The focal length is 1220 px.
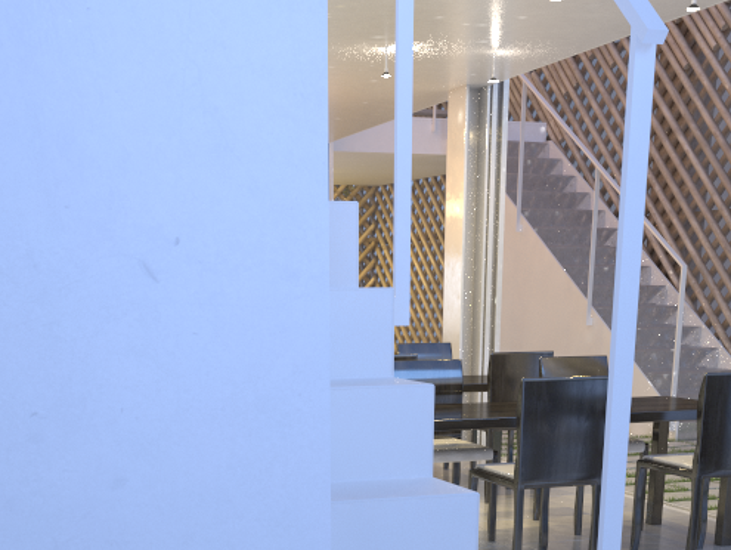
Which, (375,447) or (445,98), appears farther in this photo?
(445,98)

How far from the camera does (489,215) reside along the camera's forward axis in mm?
4550

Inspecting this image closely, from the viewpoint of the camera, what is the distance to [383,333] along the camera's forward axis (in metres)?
1.35

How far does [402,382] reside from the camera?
1274 millimetres

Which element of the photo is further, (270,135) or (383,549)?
(383,549)

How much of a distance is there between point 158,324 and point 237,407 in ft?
0.11

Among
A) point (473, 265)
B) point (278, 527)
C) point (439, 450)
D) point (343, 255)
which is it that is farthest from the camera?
point (473, 265)

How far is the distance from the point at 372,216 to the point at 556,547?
5948mm

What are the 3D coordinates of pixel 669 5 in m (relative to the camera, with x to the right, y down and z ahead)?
(0.74, -0.60, 3.38)

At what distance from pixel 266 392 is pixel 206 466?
30mm

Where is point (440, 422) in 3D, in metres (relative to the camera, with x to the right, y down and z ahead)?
(0.16, 0.30, 2.58)

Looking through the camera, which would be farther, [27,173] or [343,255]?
[343,255]

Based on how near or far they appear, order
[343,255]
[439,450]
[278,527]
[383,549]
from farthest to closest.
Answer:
[439,450], [343,255], [383,549], [278,527]

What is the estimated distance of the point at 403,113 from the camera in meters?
1.38

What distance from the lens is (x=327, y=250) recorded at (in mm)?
401

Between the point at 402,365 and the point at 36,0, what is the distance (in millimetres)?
2719

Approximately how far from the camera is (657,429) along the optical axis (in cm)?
313

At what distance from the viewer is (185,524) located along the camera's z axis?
0.38 meters

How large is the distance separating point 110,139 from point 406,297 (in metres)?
1.01

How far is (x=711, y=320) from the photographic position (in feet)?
18.6

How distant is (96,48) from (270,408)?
0.36ft

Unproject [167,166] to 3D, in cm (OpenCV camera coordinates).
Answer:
(-6, -3, 38)

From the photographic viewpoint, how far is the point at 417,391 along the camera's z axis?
1241 millimetres
